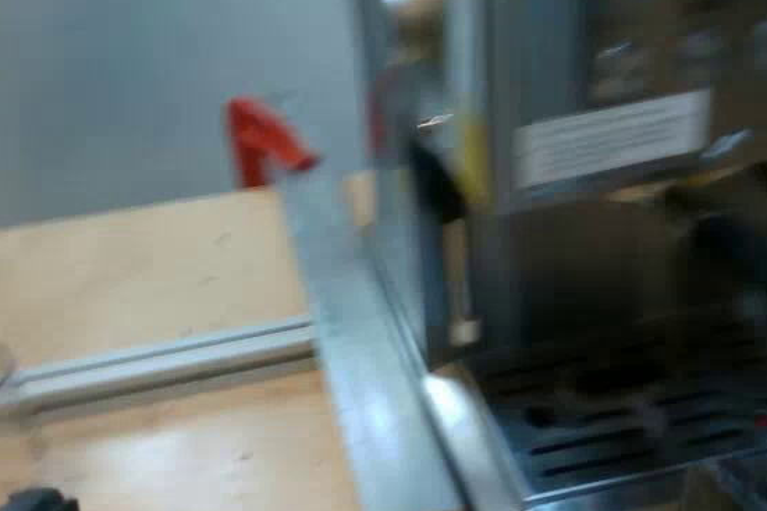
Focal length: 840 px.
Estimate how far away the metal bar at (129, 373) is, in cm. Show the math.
Actual span ≈ 3.3 cm
Opposite edges: (125, 350), (134, 395)
Span in pixels = √((134 - 125)² + (395 - 350)²) = 46 px
Distance = focal length × actual span / span in pixels = 840 × 3.3 / 46 = 60.3 cm
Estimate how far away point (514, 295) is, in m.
0.492
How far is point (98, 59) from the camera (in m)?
1.247
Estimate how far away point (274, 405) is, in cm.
57.4
